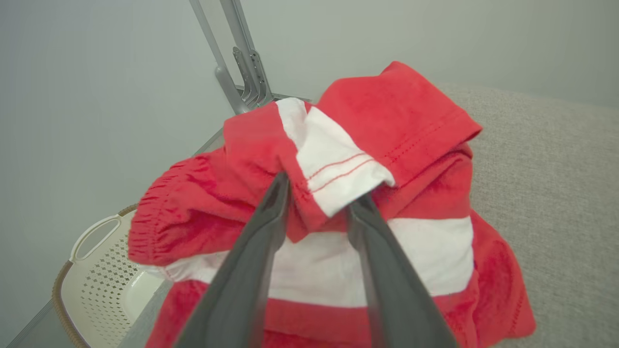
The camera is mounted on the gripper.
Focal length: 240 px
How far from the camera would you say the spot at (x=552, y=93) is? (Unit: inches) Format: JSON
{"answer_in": 18.3}
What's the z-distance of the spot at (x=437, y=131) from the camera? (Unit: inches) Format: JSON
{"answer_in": 4.5}
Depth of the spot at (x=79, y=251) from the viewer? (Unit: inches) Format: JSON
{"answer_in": 18.4}
